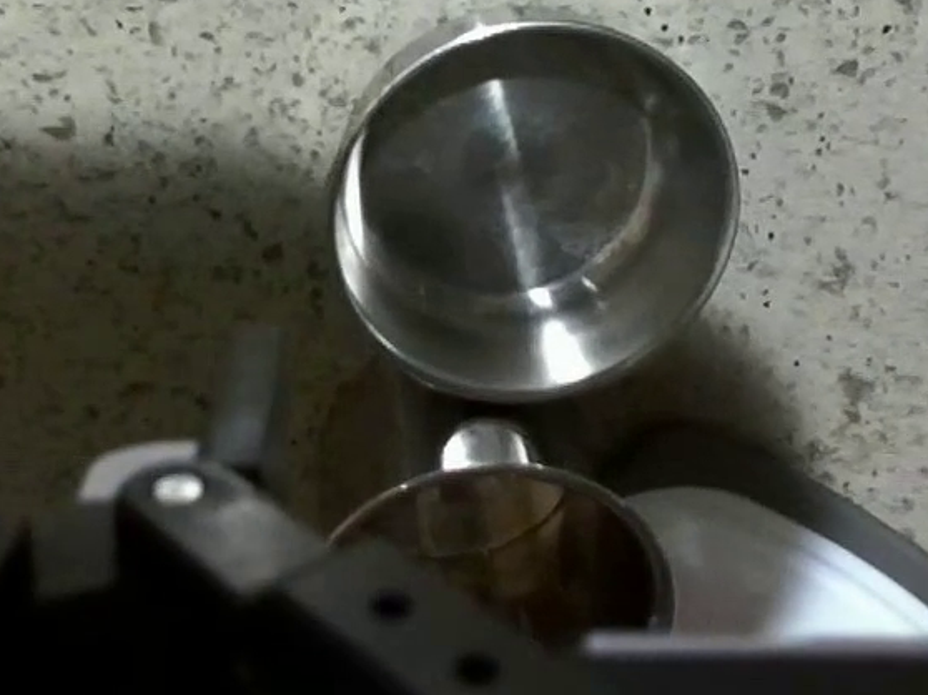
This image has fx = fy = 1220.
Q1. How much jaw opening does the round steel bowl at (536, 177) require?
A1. Around 112mm

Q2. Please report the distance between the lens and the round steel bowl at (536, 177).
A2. Around 359mm

